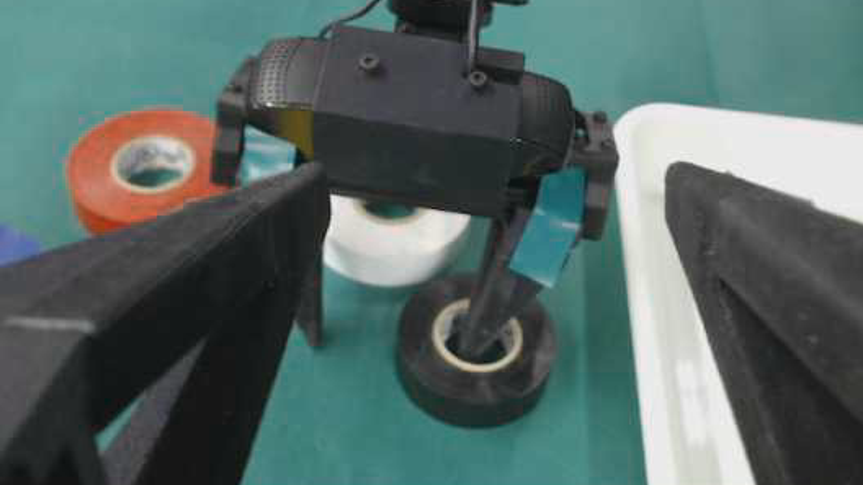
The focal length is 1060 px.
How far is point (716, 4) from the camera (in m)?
0.648
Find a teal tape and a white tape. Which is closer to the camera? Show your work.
Teal tape: pixel (553, 227), depth ~ 34.6 cm
White tape: pixel (376, 250), depth ~ 43.7 cm
Depths: 34.6 < 43.7
Closer: teal tape
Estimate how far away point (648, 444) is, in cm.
37.4
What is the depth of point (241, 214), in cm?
12.3
